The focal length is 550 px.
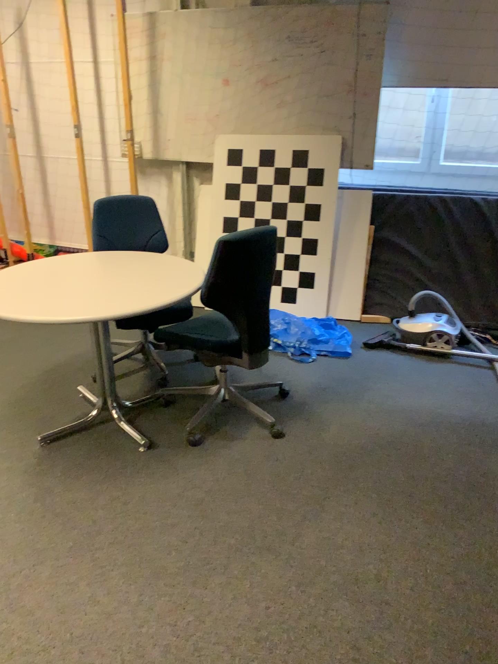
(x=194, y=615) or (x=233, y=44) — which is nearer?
(x=194, y=615)

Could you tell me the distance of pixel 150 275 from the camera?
2516mm

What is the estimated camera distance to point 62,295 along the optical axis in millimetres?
2238

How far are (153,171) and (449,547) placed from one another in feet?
11.5

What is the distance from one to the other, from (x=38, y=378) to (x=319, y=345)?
65.3 inches

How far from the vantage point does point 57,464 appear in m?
2.37

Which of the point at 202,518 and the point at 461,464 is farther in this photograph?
the point at 461,464

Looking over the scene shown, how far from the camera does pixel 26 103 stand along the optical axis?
4.43 metres

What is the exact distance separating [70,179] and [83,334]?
1879mm

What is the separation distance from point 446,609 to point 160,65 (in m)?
3.86

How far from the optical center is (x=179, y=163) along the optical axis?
14.1 ft

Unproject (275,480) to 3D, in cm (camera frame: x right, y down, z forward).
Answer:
(11, 65, 230)

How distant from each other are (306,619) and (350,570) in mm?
252

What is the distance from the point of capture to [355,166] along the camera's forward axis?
3818mm

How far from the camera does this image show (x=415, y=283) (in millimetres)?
3916

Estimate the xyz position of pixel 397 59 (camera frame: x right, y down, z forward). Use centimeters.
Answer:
(99, -176, 366)

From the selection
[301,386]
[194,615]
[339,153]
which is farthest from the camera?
[339,153]

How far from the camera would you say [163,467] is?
2.37m

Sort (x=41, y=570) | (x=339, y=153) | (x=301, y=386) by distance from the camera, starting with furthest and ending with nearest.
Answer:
(x=339, y=153), (x=301, y=386), (x=41, y=570)

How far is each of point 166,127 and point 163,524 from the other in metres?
3.15

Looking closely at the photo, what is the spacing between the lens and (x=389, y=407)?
9.36 ft

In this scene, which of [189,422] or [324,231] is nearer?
[189,422]

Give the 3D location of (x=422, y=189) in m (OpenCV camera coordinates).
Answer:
(1.24, -0.96, 3.92)
